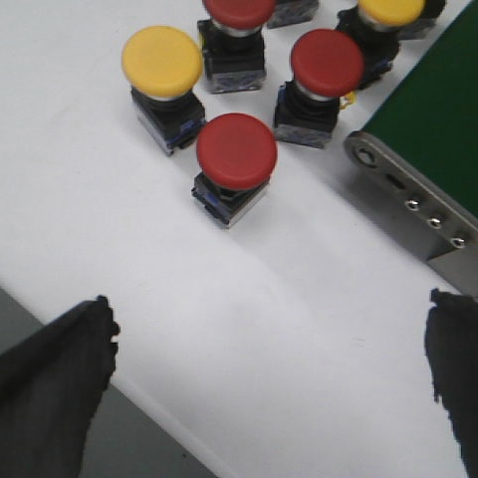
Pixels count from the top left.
What's the z-distance of the yellow button @ (160, 55) from the camera?
23.3 centimeters
How wide is the yellow button @ (160, 55), so I know how far to open the claw?
3.7 centimeters
I'm wondering whether the red button @ (235, 143) is less wide than 5.9 centimeters.
yes
